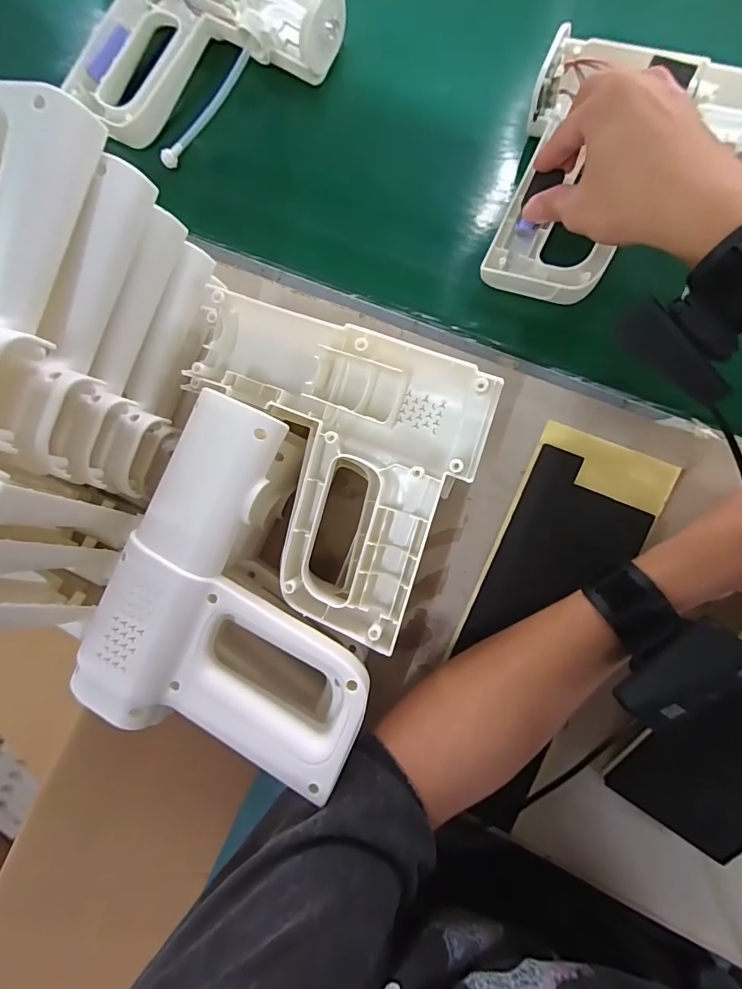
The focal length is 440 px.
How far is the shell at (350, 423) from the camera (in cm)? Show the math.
Opposite edges: (185, 372), (476, 471)
Real size ~ 20.3 cm
Size in the image = sqrt((476 - 185)**2 + (471 - 372)**2) = 307 px
Distance = focal length * real size / size in the image = 440 * 20.3 / 307 = 29.1 cm
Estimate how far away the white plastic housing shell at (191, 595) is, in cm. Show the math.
Opposite edges: (265, 414), (120, 730)
Real size ~ 21.3 cm
Size in the image = sqrt((265 - 120)**2 + (730 - 414)**2) = 348 px
Distance = focal length * real size / size in the image = 440 * 21.3 / 348 = 26.9 cm
